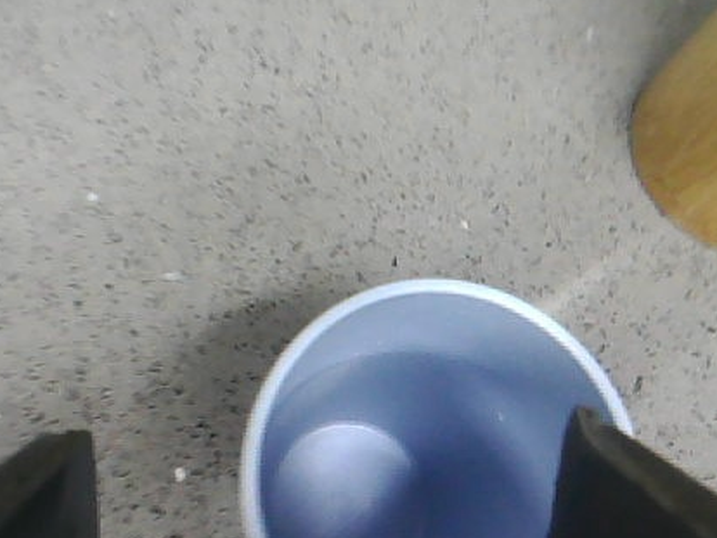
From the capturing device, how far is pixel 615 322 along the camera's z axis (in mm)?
293

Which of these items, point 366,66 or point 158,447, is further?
point 366,66

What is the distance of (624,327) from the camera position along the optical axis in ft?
0.96

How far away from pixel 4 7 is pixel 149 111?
6.0 cm

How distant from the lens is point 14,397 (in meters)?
0.25

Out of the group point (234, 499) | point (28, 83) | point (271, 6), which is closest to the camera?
point (234, 499)

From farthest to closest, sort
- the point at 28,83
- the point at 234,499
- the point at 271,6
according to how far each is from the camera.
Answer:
1. the point at 271,6
2. the point at 28,83
3. the point at 234,499

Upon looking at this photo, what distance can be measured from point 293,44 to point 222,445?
5.60 inches

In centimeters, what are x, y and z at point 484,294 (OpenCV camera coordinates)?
(2.5, 0.5, 17.1)

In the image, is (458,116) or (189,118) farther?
(458,116)

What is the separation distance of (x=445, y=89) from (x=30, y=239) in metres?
0.15

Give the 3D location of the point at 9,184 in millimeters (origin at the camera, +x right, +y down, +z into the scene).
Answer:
(-111, -27, 267)

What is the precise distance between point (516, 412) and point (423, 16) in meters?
0.17

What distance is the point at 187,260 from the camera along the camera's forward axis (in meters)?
0.27

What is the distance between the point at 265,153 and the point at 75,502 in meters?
0.20

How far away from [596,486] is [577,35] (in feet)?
0.84

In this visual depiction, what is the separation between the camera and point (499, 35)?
0.32m

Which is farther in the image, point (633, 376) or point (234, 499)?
point (633, 376)

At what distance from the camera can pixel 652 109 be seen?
0.30m

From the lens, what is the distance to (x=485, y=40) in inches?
12.51

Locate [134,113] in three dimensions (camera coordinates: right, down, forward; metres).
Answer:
(-0.075, -0.052, 0.282)

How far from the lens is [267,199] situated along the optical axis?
283 mm

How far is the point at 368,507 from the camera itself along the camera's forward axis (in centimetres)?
25.6
